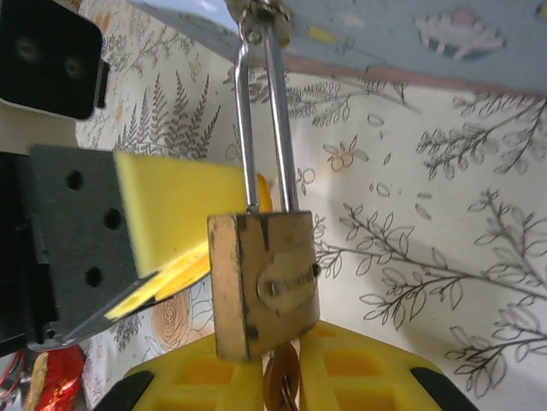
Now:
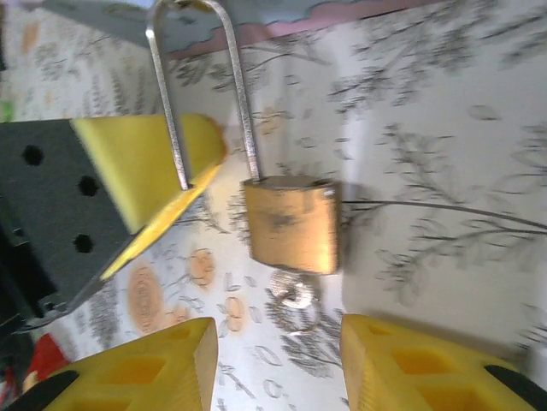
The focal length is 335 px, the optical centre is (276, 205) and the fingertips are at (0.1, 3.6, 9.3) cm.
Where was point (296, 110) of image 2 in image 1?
[373, 153]
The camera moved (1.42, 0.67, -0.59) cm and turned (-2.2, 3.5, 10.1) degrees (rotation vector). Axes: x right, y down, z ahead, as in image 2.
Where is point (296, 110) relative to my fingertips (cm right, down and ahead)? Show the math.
Same point in image 1: (373, 153)
Lens distortion: small
Corrected for the turn = (373, 153) rotated by (2.2, -3.5, -10.1) degrees = (340, 126)
Disparity in x = 340 − 296 = 44 px
Pixels from centre = 340 − 276 = 64 px
Depth = (focal length × move right − pixels from centre × move ahead) ÷ disparity = (335 × 1.42 − 64 × (-0.59)) ÷ 44 = (475.7 − (-37.76)) ÷ 44 = 513.46 ÷ 44 = 11.7 cm
Right of the camera = (x − centre x) × depth ÷ focal length = (296 − 276) × 11.7 ÷ 335 = 0.7 cm
Down from the camera = (y − centre y) × depth ÷ focal length = (110 − 205) × 11.7 ÷ 335 = -3.3 cm
Offset = (right, down, depth) − fingertips = (0.7, -3.3, 11.7) − (0.1, 3.6, 9.3) = (0.6, -6.9, 2.4) cm
If I closed now, would that point be between the fingertips? no
